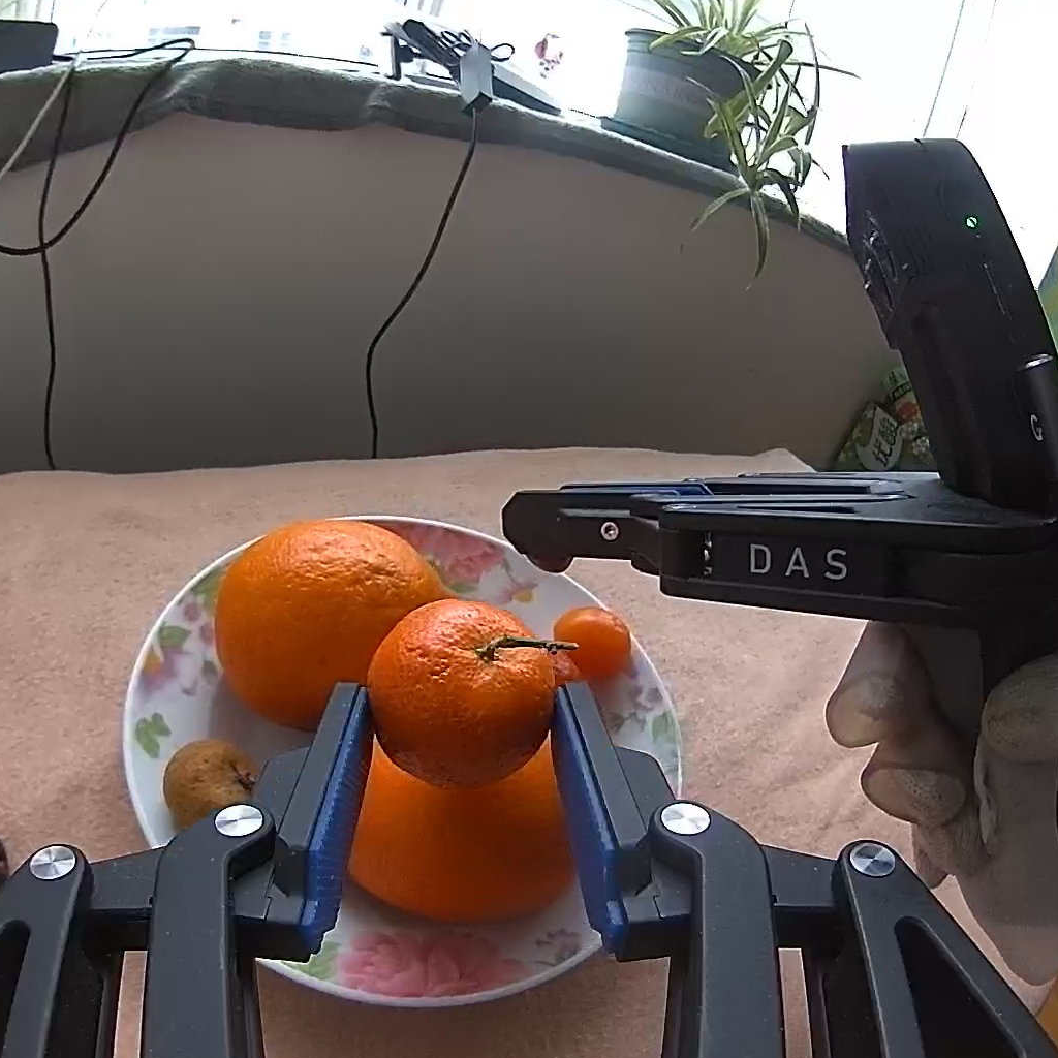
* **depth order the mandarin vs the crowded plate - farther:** the crowded plate
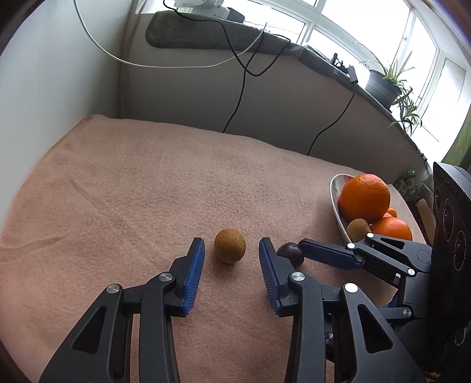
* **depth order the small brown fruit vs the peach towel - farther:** the peach towel
